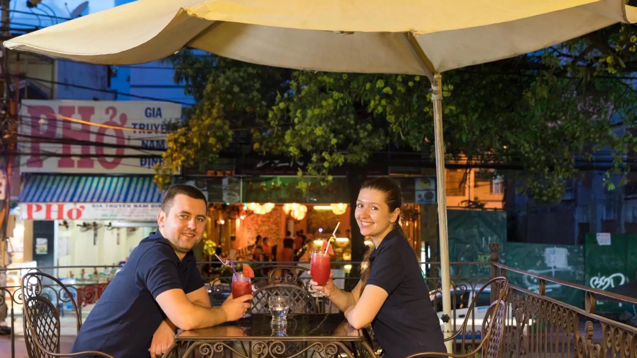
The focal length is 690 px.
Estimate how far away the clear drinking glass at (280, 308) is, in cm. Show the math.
Edges: (278, 295), (278, 324)
True size ≈ 13.9 cm
Apparent size = 324 - 295 = 29 px
Depth = focal length · true size / apparent size = 690 · 13.9 / 29 = 330.7 cm
